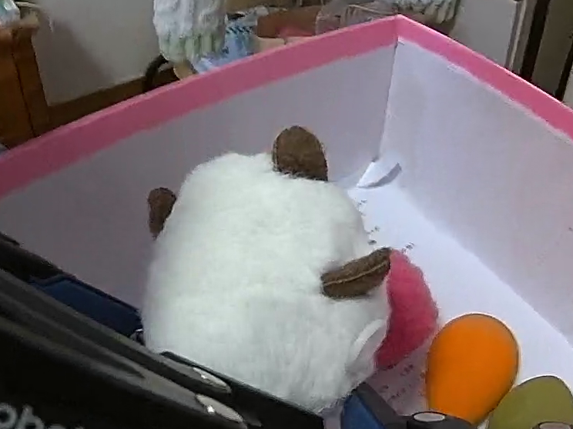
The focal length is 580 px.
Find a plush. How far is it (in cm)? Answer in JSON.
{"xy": [252, 289], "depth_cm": 13.0}
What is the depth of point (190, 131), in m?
0.230
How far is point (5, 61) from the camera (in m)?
0.937
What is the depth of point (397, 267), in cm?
23.8
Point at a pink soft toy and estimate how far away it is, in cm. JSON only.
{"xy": [408, 310], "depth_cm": 22.7}
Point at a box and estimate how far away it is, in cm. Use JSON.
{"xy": [545, 104], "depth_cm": 21.3}
